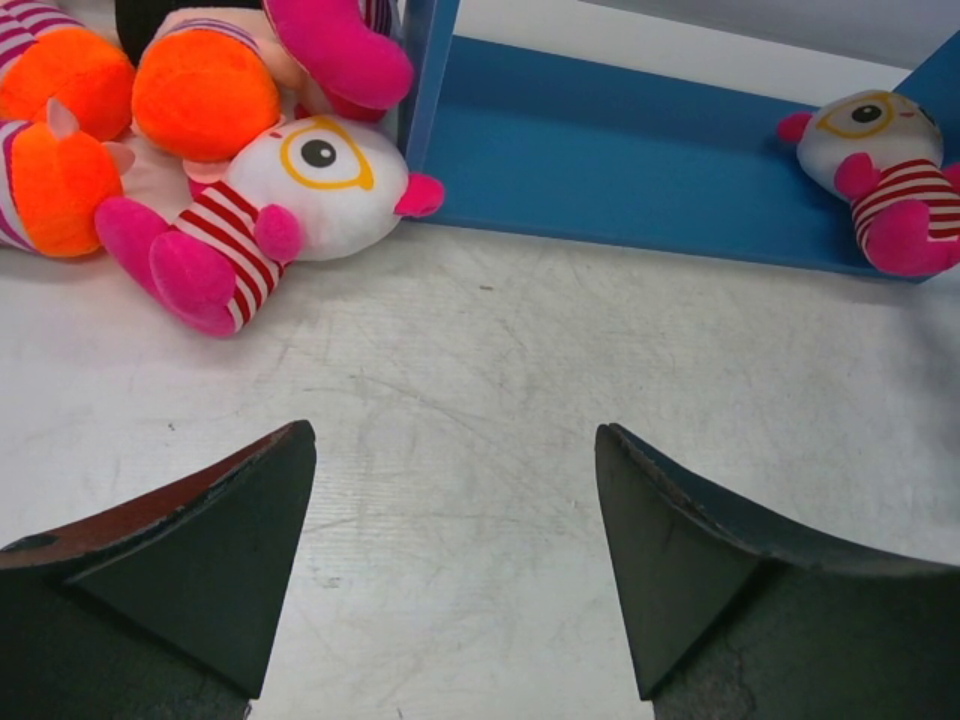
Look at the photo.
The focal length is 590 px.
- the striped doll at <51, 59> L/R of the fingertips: left
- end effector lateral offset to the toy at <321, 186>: left by 8.9 cm
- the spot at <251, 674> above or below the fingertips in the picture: below
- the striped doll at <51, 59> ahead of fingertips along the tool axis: 28.6 cm
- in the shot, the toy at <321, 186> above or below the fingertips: above
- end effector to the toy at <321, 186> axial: 21.6 cm
